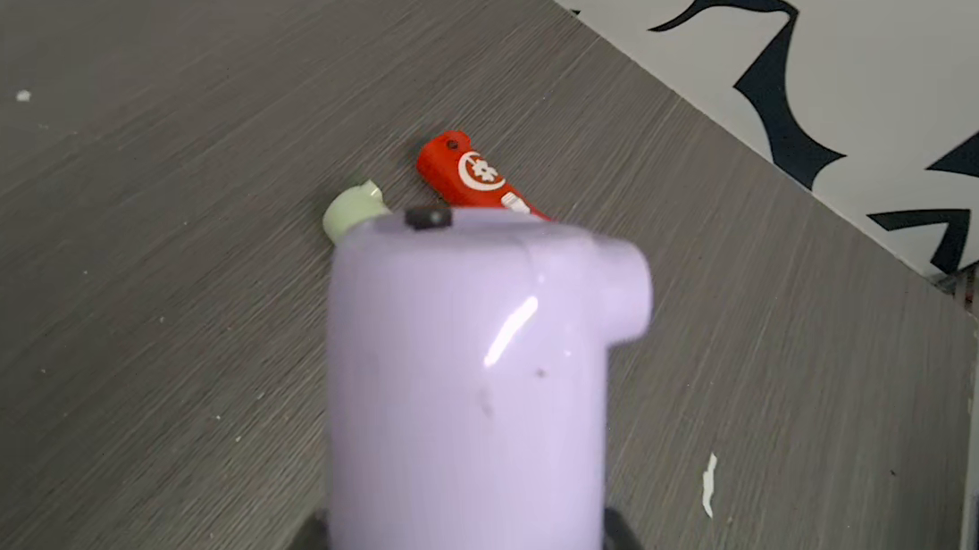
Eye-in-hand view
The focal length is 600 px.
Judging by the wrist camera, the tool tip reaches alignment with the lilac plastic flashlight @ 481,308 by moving up.
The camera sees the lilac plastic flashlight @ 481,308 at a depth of 6 cm.
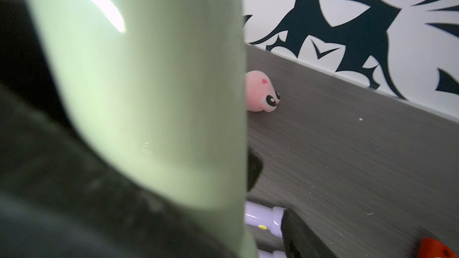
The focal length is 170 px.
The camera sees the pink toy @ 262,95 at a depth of 40 cm.
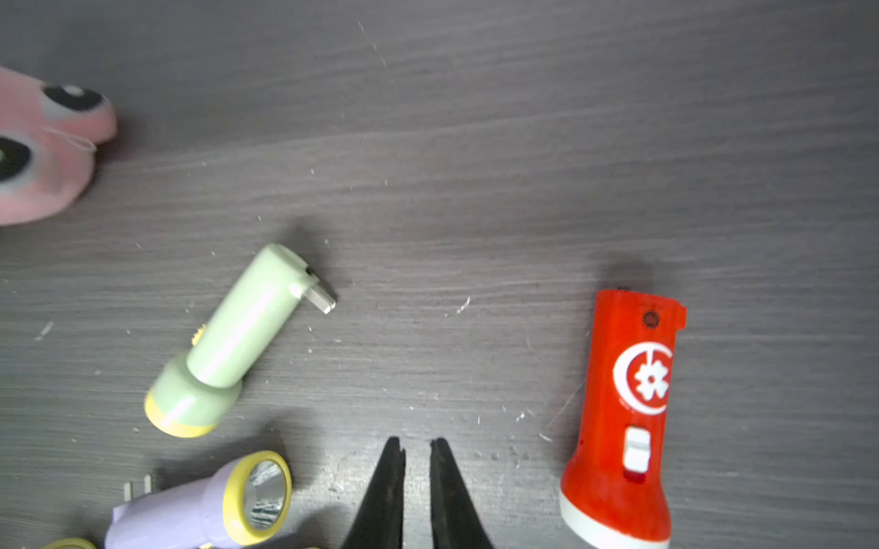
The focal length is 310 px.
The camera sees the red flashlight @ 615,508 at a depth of 14 cm.
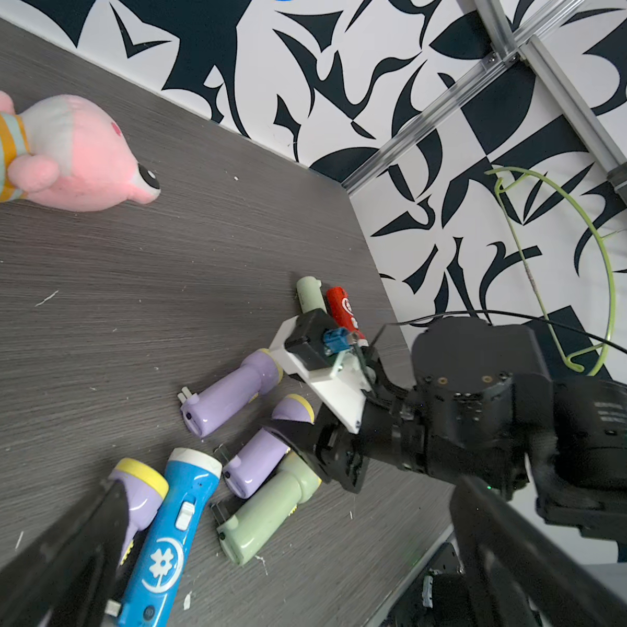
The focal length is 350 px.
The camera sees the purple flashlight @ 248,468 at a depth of 35 cm.
